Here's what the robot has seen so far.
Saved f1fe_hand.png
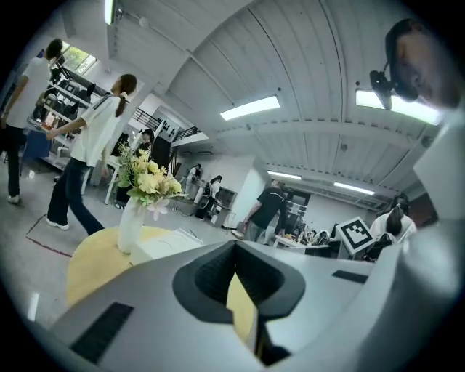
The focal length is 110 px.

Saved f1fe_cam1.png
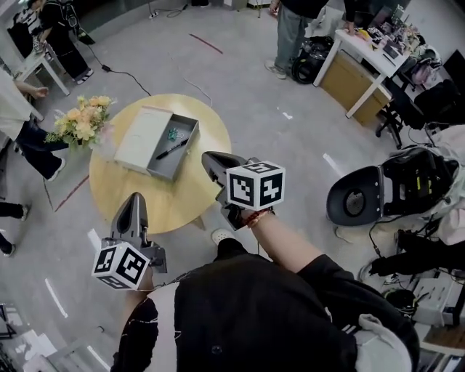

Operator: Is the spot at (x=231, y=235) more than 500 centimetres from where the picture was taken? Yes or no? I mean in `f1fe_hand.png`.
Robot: no
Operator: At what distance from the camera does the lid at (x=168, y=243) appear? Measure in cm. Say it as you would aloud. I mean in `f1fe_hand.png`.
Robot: thirty-two centimetres
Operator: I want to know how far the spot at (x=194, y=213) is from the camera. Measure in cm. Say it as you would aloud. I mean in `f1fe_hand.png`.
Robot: three hundred fifty-five centimetres
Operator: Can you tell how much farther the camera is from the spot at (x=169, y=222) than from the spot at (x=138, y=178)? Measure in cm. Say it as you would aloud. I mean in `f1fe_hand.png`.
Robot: one hundred ninety-two centimetres
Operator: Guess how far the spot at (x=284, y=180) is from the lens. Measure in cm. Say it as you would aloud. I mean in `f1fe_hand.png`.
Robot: four hundred thirty-four centimetres
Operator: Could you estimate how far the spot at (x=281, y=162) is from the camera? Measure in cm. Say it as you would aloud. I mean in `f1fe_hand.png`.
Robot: three hundred fifty centimetres
